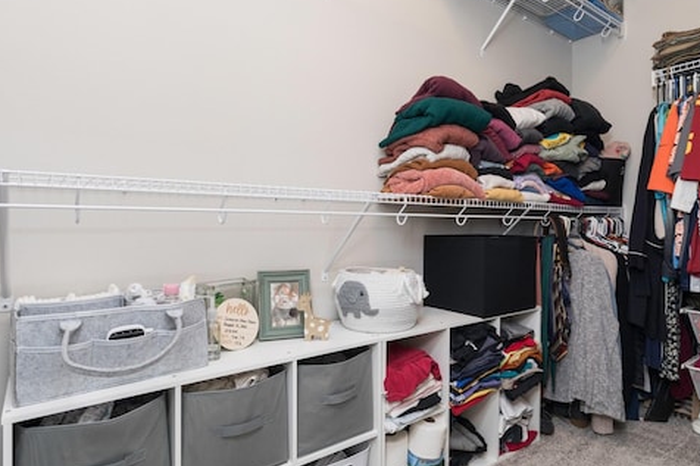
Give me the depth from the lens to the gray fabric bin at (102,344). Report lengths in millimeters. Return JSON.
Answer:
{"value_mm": 1107}
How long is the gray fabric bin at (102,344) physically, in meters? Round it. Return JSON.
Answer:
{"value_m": 0.43}
